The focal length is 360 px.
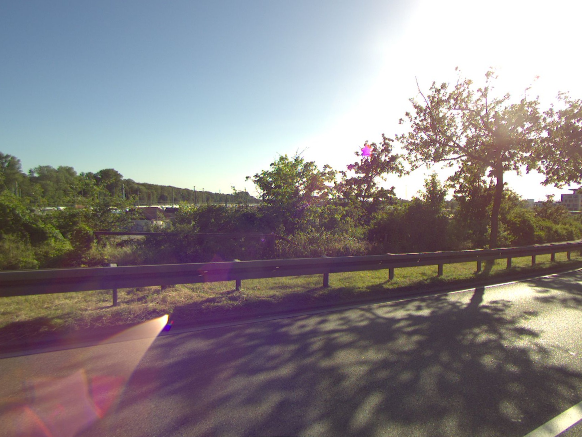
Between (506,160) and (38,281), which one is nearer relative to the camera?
(38,281)

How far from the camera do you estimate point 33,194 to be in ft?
29.9

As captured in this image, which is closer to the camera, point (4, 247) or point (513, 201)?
point (4, 247)

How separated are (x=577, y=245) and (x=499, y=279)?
10782 millimetres

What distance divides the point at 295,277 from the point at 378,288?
1.79m

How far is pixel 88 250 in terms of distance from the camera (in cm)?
819

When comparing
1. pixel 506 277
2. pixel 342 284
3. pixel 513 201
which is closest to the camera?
pixel 342 284

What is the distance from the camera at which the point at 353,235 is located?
49.4 feet

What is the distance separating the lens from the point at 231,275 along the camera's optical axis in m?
5.86

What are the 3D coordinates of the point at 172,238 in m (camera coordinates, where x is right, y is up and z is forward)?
(-3.66, -0.58, 10.96)

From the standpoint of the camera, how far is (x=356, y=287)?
7.19 metres

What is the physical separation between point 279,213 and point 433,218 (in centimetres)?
748

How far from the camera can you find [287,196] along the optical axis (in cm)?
1416

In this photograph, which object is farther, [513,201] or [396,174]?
[513,201]

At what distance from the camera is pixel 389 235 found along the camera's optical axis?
48.8 ft

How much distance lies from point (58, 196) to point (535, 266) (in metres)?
14.9

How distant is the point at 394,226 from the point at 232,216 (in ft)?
23.2

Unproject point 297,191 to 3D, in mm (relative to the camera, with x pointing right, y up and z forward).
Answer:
(237, 1045, 14137)

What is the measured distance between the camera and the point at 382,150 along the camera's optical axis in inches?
920

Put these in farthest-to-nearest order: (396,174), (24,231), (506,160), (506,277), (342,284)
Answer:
(396,174)
(506,160)
(506,277)
(24,231)
(342,284)

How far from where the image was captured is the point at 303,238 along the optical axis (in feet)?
37.6

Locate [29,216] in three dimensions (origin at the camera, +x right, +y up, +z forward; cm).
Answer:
(-652, 5, 878)

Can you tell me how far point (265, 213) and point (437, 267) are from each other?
5627 millimetres
